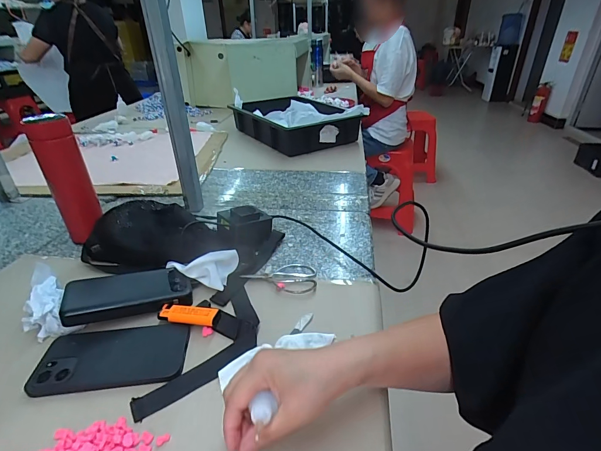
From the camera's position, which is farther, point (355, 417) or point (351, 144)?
point (351, 144)

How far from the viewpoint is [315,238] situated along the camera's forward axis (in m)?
0.62

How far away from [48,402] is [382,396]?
35.1cm

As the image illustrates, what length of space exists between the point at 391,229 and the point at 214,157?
1199 millimetres

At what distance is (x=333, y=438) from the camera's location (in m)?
0.32

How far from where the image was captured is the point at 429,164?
2.75m

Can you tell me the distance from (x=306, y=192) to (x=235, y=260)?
35.5cm

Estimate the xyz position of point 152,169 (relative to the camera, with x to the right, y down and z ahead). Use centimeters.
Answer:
(-43.2, -16.3, 97.8)

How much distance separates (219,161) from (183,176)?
35.5 centimetres

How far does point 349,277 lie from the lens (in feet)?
1.71

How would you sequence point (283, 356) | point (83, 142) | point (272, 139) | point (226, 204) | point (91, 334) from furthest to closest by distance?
point (83, 142)
point (272, 139)
point (226, 204)
point (91, 334)
point (283, 356)

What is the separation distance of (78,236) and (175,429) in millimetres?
452

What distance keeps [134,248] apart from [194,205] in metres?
0.20

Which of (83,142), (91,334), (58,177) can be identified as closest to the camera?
(91,334)

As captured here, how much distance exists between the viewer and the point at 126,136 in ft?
3.99

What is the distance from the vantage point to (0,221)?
0.72 m

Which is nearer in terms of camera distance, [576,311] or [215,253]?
[576,311]

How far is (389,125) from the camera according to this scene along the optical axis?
5.828ft

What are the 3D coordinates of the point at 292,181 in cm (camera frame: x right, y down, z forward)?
(-2.1, -11.6, 88.1)

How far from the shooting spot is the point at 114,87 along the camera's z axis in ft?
7.02

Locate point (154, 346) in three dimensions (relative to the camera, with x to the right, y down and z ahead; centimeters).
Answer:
(-17.7, 14.7, 40.6)

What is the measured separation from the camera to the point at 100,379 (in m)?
0.37

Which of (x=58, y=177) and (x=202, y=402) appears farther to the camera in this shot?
(x=58, y=177)
